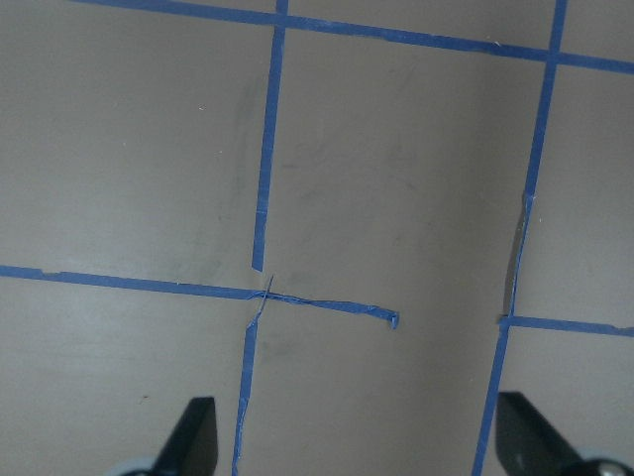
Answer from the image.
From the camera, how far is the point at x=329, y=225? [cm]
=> 41 cm
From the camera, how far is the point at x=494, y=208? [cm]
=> 42 cm
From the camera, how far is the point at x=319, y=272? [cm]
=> 42 cm
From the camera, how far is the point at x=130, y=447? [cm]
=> 44 cm
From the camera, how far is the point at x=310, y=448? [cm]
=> 45 cm
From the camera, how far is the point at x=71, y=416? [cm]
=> 43 cm
